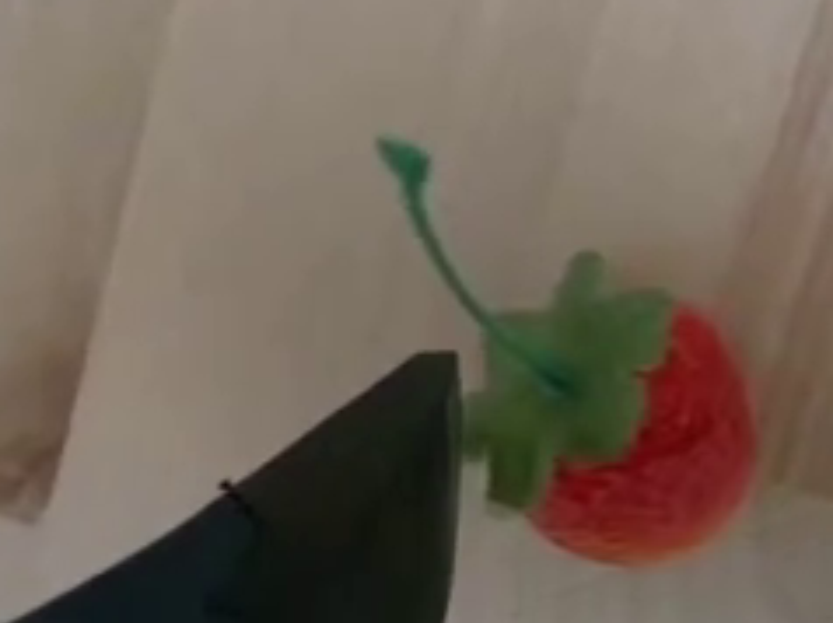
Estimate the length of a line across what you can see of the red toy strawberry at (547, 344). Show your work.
True span ~ 2.5 cm
Opposite edges: (481, 458), (599, 256)
Apparent span = sqrt((599 - 481)**2 + (458 - 256)**2) = 234 px
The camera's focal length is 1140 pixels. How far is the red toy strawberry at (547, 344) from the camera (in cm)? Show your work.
Depth = focal length * true span / apparent span = 1140 * 2.5 / 234 = 12.2 cm
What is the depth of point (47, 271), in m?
0.130
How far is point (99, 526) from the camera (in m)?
0.130
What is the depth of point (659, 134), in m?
0.121
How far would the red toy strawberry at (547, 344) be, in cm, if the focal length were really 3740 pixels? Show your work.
Depth = focal length * true span / apparent span = 3740 * 2.5 / 234 = 40.0 cm
